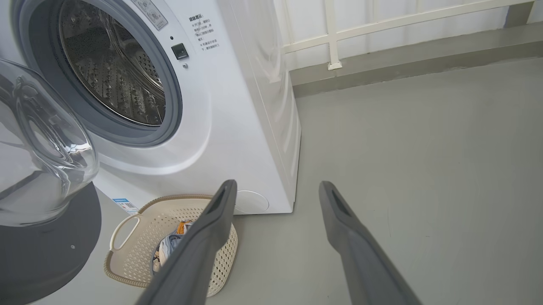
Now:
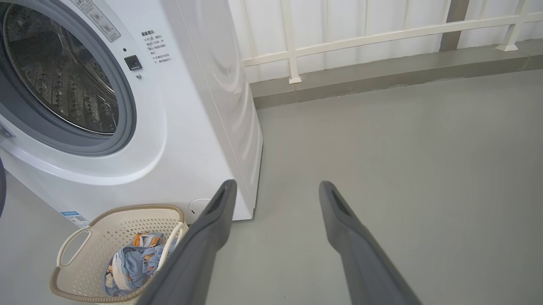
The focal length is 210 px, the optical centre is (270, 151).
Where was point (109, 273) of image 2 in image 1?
[156, 258]
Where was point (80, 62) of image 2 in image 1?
[127, 57]
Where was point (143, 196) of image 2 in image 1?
[187, 186]
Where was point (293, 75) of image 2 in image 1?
[333, 60]
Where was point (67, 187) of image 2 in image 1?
[118, 175]
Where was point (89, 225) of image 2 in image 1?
[138, 212]
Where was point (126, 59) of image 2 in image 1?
[173, 48]
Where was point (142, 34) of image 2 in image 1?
[190, 19]
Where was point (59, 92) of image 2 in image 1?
[109, 86]
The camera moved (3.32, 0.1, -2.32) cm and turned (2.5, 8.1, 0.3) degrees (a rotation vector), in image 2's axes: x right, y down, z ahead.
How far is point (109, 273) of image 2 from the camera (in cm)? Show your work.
Same point in image 1: (156, 258)
Lens distortion: too large to triangulate
Depth ≈ 48.5 cm
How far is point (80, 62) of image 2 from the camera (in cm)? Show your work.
Same point in image 1: (127, 57)
Lens distortion: too large to triangulate
Depth ≈ 57.8 cm
